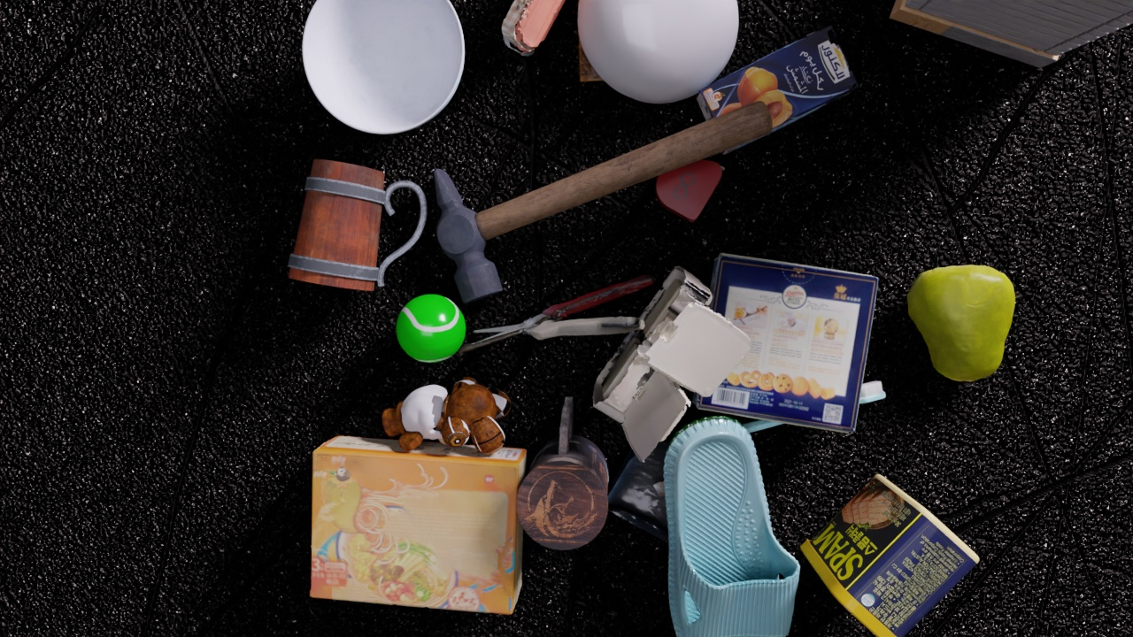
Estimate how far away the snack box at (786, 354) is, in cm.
75.0
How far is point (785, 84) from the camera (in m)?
0.72
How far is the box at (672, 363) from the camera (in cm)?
70.1
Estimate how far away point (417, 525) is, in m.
0.74
